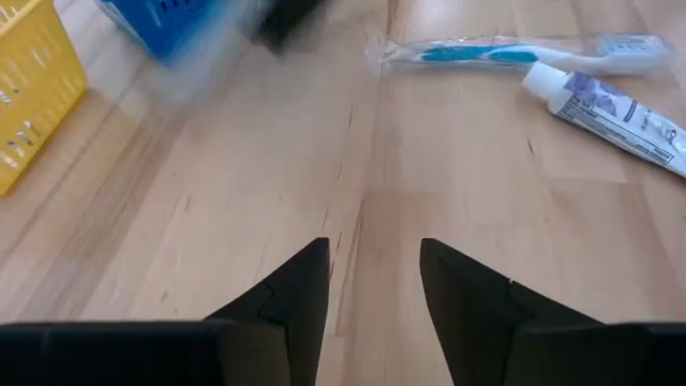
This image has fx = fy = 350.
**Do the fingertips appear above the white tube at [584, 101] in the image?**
no

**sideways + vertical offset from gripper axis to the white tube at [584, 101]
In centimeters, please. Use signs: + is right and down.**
[11.8, -4.0]

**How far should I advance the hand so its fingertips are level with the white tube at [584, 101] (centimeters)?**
9.5

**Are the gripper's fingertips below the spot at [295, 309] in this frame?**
no

